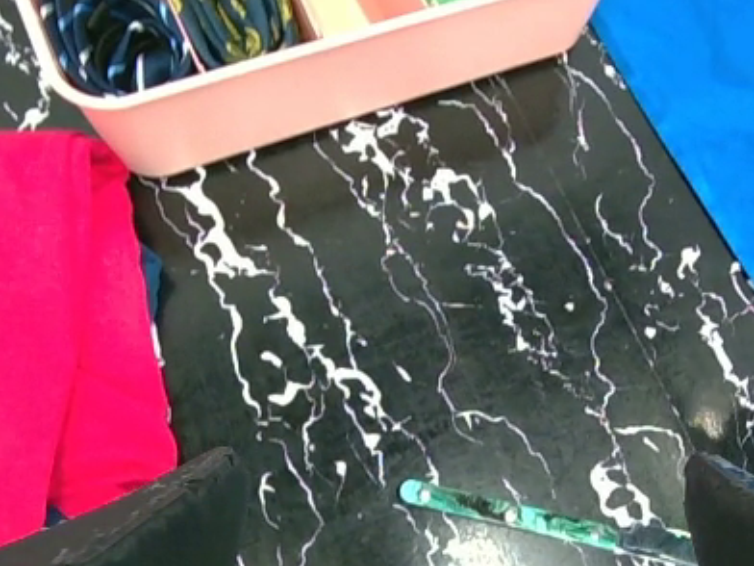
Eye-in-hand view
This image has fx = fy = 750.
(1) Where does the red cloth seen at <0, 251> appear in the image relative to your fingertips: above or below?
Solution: Above.
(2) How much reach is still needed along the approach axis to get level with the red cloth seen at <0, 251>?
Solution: 0.186 meters.
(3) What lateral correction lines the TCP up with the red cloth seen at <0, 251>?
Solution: Left: 0.224 meters.
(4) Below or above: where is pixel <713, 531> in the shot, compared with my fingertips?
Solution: Below.
